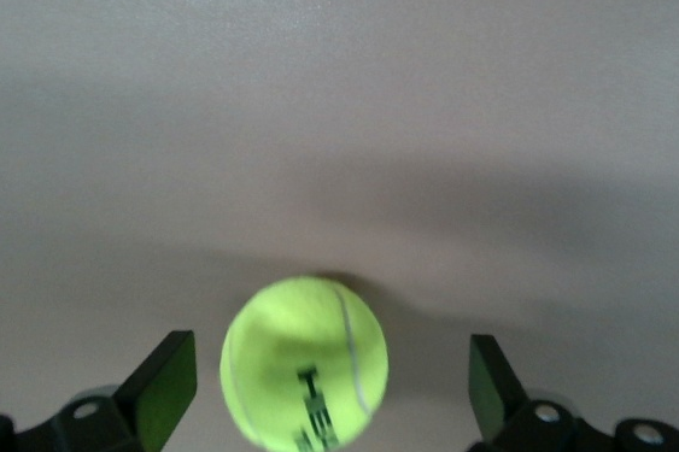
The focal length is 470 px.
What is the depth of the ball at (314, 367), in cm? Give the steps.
Real size ≈ 6.1 cm
Endpoints: (220, 367), (388, 367)
Size in the image = 388 - 220 = 168 px
Depth = focal length * real size / size in the image = 470 * 6.1 / 168 = 17.1 cm
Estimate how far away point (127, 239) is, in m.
0.189
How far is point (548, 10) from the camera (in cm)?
16.7
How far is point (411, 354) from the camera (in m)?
0.194
